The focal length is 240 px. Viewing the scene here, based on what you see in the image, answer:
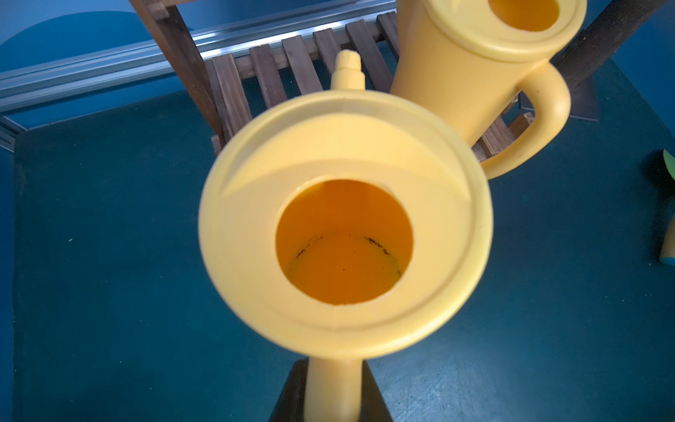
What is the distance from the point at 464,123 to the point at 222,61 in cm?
24.3

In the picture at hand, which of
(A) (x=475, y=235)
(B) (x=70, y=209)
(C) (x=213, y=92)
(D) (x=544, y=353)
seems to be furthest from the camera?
(B) (x=70, y=209)

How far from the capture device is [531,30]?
0.445 feet

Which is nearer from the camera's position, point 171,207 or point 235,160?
point 235,160

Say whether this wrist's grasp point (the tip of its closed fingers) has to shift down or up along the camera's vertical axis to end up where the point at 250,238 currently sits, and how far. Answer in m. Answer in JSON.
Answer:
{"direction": "up", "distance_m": 0.046}

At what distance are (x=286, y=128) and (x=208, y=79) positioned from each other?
0.228 metres

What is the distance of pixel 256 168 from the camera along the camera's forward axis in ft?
0.233

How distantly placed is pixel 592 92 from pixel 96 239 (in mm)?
899

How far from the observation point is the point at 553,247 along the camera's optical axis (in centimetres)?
37.3

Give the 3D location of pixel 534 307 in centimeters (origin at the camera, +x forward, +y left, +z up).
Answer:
(34.9, -29.7, -11.6)

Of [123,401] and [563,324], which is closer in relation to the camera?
[123,401]

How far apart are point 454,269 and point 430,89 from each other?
0.136m

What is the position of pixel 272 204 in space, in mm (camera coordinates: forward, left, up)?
(70, 18, 5)

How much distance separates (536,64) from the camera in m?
0.130

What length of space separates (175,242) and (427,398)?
412 mm

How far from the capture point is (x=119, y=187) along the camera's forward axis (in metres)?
0.376

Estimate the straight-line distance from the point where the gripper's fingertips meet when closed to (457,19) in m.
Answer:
0.162

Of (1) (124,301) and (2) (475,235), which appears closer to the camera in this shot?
(2) (475,235)

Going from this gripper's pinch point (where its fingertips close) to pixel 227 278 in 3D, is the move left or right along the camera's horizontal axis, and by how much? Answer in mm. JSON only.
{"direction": "left", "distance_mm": 27}

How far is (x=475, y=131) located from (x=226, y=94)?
0.756 feet

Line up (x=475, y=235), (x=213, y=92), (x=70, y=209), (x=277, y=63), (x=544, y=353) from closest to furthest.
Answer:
(x=475, y=235) → (x=213, y=92) → (x=277, y=63) → (x=544, y=353) → (x=70, y=209)

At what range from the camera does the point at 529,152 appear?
6.30 inches

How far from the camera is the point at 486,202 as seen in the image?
65 millimetres

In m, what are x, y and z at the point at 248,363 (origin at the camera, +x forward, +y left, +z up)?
(0.316, 0.114, -0.175)

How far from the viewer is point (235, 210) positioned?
6.8 cm

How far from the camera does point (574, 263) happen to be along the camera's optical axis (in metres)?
0.367

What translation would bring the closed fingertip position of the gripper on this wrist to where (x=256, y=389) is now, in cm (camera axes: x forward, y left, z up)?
(21.3, 10.1, -15.3)
